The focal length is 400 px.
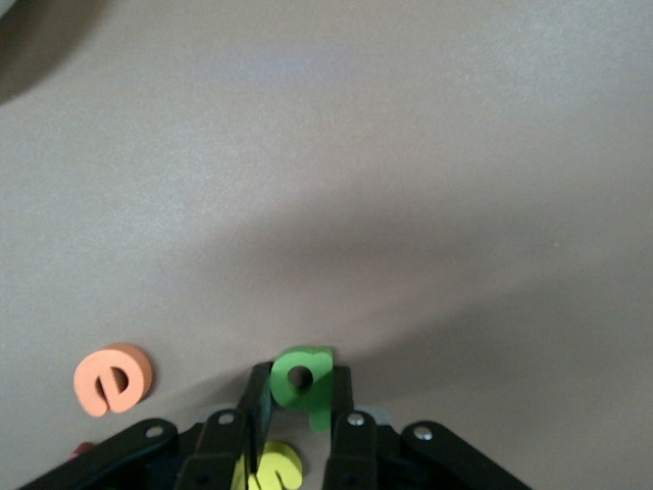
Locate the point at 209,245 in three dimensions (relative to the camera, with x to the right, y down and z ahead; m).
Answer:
(-0.047, 0.000, 0.155)

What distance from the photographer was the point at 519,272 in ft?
0.537

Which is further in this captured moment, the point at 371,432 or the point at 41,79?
the point at 41,79

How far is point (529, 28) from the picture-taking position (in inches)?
6.17

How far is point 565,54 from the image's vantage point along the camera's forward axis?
0.520ft

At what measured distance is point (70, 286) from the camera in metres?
0.152

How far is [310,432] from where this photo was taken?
163mm

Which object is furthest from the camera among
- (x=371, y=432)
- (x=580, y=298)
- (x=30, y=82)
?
(x=580, y=298)

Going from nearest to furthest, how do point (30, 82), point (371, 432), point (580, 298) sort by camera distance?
point (371, 432) → point (30, 82) → point (580, 298)

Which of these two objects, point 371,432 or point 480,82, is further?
point 480,82

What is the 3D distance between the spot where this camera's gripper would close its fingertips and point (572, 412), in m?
0.117

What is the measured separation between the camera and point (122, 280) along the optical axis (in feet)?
0.503

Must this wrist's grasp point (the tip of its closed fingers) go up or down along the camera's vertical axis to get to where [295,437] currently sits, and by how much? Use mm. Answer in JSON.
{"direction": "down", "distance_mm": 19}

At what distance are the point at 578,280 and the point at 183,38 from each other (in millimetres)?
186

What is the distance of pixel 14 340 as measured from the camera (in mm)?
152

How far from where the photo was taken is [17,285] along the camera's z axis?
15.0 centimetres

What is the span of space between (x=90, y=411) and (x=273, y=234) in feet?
0.319

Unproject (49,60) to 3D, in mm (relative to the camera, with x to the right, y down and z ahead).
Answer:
(-104, -69, 145)

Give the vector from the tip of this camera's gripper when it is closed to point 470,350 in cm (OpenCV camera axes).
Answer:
(7.0, -1.6, 0.1)

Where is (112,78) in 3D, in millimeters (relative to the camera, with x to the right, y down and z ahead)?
(-81, -63, 147)

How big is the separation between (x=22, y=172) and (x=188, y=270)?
71 millimetres

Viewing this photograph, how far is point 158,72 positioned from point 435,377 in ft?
0.535

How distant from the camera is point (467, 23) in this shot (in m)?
0.155

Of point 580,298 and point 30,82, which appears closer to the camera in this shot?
point 30,82

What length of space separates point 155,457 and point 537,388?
0.150m

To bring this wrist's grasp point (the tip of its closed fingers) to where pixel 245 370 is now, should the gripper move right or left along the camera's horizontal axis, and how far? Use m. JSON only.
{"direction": "left", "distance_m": 0.023}

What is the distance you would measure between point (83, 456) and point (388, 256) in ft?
0.382
